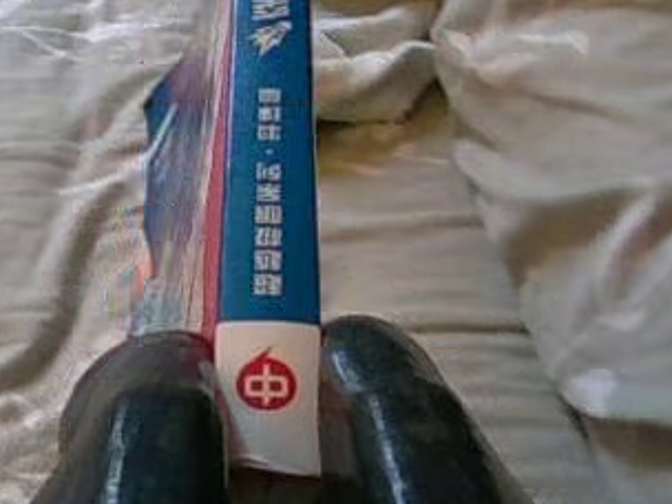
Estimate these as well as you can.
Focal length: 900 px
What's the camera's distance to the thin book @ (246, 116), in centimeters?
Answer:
Around 11.0 cm.
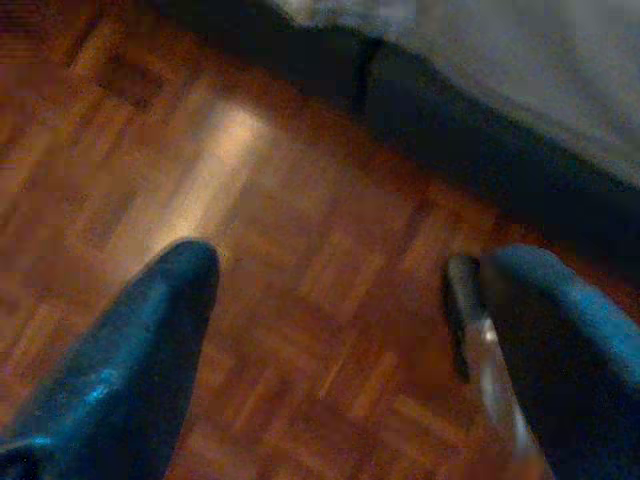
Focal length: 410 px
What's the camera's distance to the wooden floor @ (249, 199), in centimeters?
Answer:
Around 69.7 cm.
